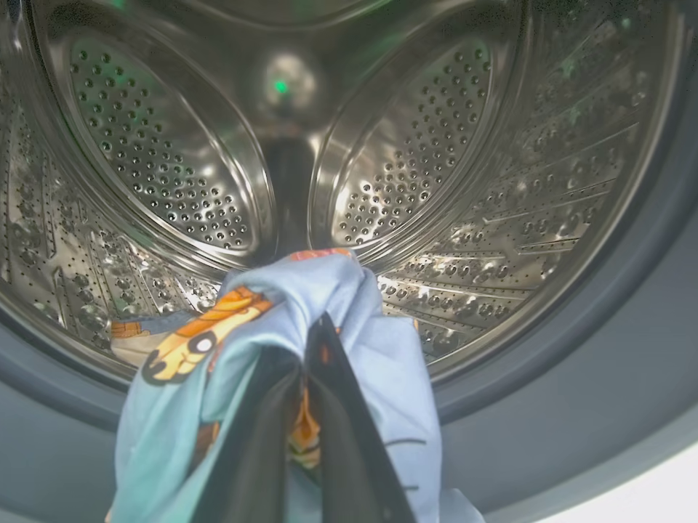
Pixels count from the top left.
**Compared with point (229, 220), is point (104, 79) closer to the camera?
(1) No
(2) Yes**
2

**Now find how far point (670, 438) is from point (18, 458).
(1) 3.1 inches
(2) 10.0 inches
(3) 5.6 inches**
2

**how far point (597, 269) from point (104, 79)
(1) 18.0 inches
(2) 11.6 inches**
1

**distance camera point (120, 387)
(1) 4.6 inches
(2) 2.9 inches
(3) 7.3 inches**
3

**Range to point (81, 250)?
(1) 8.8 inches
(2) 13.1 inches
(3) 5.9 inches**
2

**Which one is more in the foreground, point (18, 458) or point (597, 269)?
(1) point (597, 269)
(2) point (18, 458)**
2

